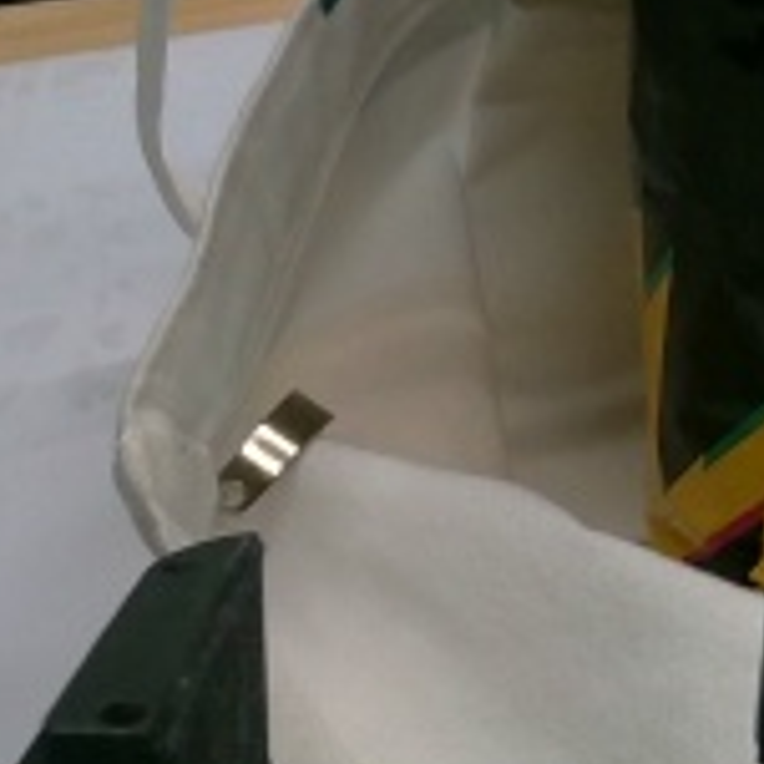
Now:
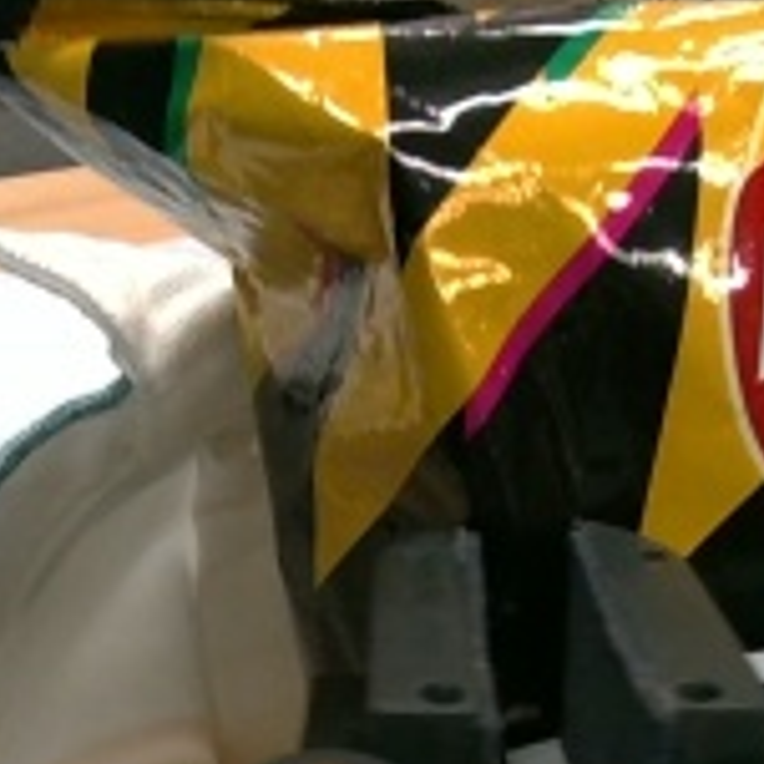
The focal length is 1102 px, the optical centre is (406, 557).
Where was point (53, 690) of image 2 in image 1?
[357, 238]
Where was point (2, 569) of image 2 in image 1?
[365, 20]
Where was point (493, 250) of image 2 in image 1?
out of view
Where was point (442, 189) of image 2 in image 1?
out of view
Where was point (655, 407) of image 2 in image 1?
out of view
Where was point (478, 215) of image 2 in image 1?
out of view
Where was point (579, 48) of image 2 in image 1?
out of view
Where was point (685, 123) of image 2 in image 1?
out of view
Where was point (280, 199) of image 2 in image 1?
out of view
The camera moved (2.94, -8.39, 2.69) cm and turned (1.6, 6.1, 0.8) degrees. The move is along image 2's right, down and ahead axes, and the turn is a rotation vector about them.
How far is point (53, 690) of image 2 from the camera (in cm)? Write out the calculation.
In image 1: (357, 238)
Lens distortion: small
Without the rotation = (357, 238) rotated by (-1.6, -6.1, -0.8) degrees = (235, 269)
Disparity in y = 269 - 690 = -421 px
Pixels from centre = 269 - 557 = -288 px
Depth = (focal length · move down - pixels from centre · move ahead) / disparity = (1102 · (-8.39) - (-288) · 2.69) / (-421) = (-9245.78 - (-774.72)) / (-421) = -8471.06 / (-421) = 20.1 cm
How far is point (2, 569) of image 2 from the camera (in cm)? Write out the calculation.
In image 1: (365, 20)
Lens distortion: small
Without the rotation = (365, 20) rotated by (-1.6, -6.1, -0.8) degrees = (241, 54)
Disparity in y = 54 - 569 = -515 px
Pixels from centre = 54 - 557 = -503 px
Depth = (focal length · move down - pixels from centre · move ahead) / disparity = (1102 · (-8.39) - (-503) · 2.69) / (-515) = (-9245.78 - (-1353.07)) / (-515) = -7892.71 / (-515) = 15.3 cm
